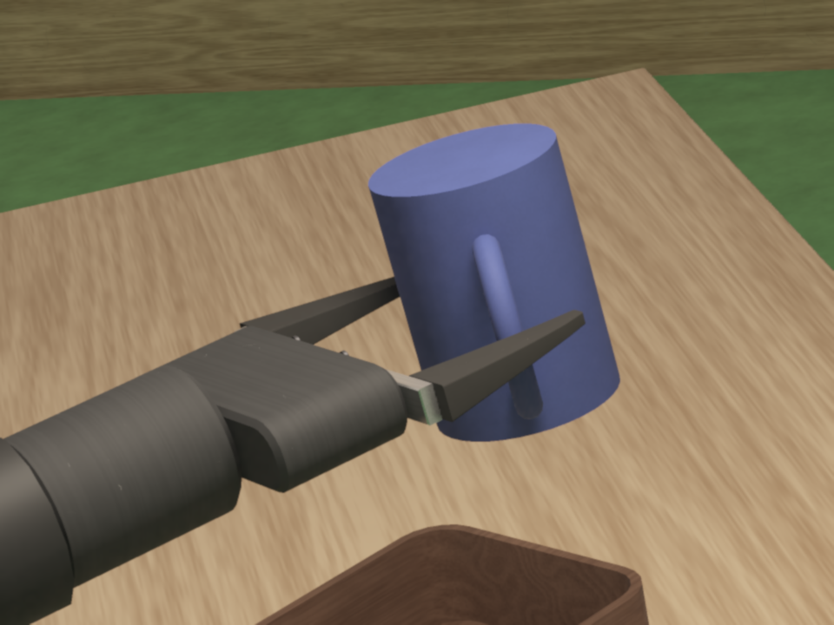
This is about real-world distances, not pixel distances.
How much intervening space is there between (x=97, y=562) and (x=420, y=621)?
1.715ft

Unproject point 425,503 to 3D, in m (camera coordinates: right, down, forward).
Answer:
(0.004, 0.102, 1.731)

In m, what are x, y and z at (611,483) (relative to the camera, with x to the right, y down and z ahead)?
(0.103, 0.091, 1.713)

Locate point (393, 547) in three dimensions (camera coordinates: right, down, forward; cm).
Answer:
(-1.1, 11.3, 156.2)

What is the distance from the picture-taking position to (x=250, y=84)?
4645mm

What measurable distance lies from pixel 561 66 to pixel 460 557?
9.512 feet

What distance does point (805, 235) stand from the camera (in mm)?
3724

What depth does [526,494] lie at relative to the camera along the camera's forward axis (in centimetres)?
171.9

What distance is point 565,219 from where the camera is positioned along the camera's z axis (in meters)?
1.16

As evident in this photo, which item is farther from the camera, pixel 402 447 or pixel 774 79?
pixel 774 79

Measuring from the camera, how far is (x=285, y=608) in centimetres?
152.0

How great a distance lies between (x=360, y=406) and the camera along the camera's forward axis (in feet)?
3.55

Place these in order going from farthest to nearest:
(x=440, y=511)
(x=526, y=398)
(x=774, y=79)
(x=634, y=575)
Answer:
(x=774, y=79) > (x=440, y=511) > (x=634, y=575) > (x=526, y=398)

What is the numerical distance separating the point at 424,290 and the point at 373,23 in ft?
11.11

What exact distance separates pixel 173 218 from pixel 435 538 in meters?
0.72

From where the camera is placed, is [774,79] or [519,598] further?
[774,79]

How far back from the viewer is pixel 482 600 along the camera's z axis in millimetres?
1575

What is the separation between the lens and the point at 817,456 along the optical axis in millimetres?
1699

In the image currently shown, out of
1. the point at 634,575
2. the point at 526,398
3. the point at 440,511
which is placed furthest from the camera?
the point at 440,511

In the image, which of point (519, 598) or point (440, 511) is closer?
point (519, 598)

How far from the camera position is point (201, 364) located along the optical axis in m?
1.14

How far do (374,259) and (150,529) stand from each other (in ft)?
3.35

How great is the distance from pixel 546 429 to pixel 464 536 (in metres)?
0.41
